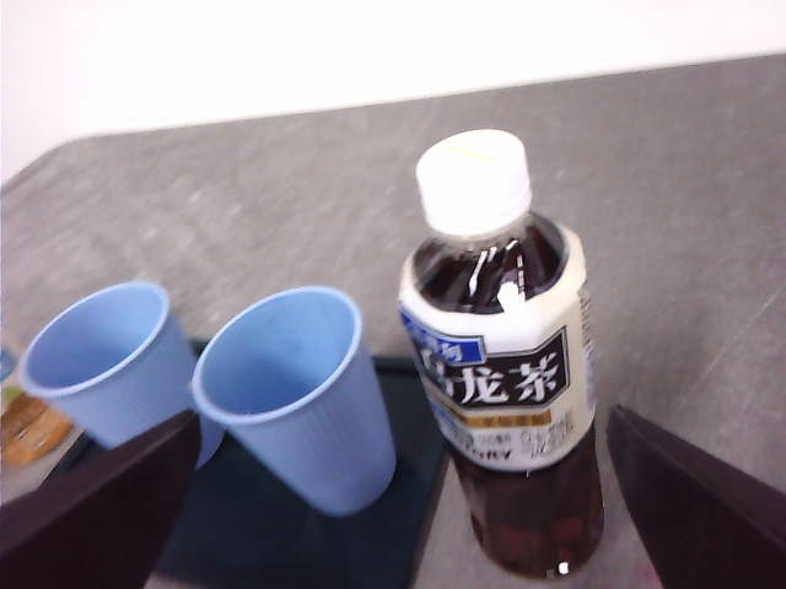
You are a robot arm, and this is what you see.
the tray at x=243, y=533 along-axis offset from the jaw tips:
13.6 centimeters
gripper tip distance to the white cap at x=473, y=177:
6.9 centimeters
end effector move to the bottle at x=493, y=295 (L/R, U/D, F/B):
Right by 2.5 centimeters; up by 1.4 centimeters; forward by 4.3 centimeters
sideways offset of the tray at x=243, y=533 from fingertips:
Left by 8.9 centimeters
